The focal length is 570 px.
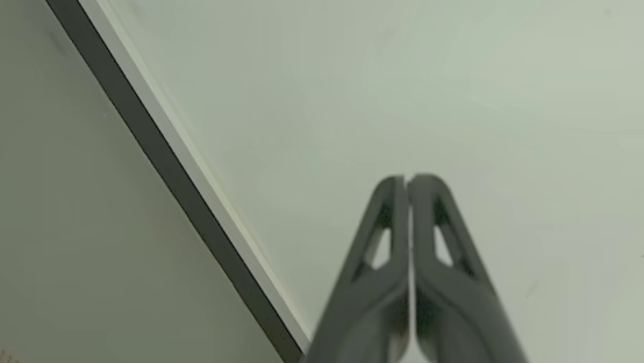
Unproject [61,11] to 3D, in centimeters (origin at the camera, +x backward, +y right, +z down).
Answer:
(-71.1, -31.4, -20.7)

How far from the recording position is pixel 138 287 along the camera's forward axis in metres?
0.750

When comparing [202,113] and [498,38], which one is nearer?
[498,38]

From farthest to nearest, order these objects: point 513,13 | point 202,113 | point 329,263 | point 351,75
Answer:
point 329,263 → point 202,113 → point 351,75 → point 513,13

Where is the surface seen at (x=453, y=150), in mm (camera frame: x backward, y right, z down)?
(-704, 168, -39)

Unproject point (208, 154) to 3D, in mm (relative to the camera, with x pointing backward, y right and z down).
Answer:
(-792, -151, -38)

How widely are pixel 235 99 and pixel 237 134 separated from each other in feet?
0.167

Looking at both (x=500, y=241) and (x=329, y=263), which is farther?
(x=329, y=263)

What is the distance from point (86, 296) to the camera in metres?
0.676

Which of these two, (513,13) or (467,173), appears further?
(467,173)

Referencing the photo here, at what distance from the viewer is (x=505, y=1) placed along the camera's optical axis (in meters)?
0.588

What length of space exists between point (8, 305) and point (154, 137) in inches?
10.93

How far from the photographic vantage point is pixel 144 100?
0.751 meters

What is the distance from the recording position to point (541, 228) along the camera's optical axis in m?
0.739

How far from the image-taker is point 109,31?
709mm

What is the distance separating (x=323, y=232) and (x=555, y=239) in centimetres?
32.5

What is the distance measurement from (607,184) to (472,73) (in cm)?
23.2

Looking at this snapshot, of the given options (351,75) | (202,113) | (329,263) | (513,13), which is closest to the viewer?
(513,13)

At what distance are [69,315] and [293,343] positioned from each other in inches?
15.97

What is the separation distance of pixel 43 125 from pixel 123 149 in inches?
4.70

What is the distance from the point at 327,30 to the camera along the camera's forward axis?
2.145 feet

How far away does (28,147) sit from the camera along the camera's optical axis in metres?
0.651

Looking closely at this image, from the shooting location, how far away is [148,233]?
0.785 meters
